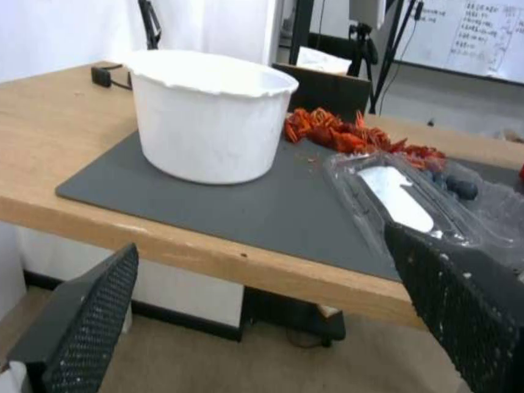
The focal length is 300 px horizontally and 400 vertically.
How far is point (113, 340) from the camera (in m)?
0.10
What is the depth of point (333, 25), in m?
2.34
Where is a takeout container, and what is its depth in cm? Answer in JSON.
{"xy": [211, 110], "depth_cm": 30.8}
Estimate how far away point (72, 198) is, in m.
0.30
